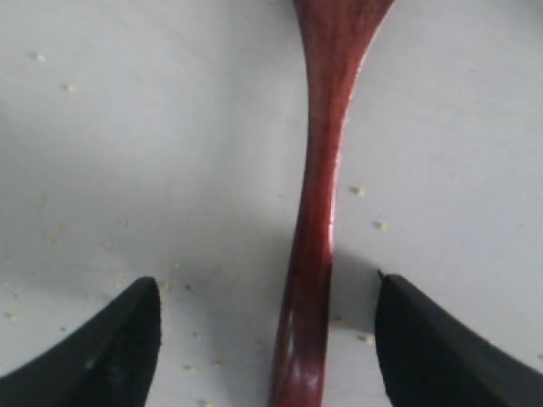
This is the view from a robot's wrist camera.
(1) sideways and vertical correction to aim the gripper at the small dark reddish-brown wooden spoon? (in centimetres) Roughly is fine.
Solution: right by 2 centimetres, then up by 7 centimetres
